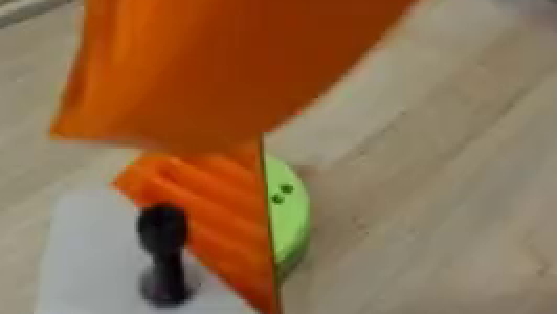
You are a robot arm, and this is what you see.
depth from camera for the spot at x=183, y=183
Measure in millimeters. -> 141 millimeters
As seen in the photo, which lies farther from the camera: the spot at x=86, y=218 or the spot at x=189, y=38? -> The spot at x=86, y=218
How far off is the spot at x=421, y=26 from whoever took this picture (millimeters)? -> 535 millimeters
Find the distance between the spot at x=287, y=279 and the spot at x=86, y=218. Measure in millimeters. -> 239 millimeters
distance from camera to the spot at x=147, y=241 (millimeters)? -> 112 millimeters
